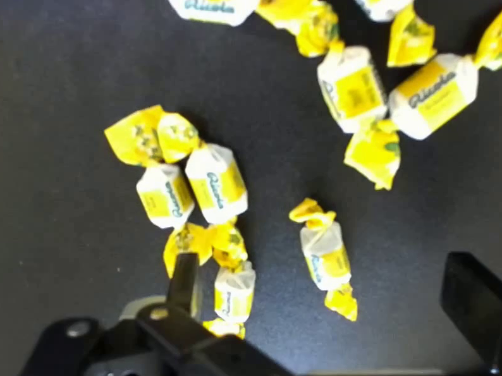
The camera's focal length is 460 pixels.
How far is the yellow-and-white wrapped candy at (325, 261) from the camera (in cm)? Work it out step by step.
Physical span ≈ 1.5 cm
Endpoints: (308, 268), (346, 254)
Span in pixels = √((346 - 308)² + (268 - 254)²) = 40 px
Distance = focal length · physical span / span in pixels = 460 · 1.5 / 40 = 17.2 cm
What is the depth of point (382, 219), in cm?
17.3
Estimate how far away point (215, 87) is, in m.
0.155
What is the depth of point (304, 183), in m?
0.169
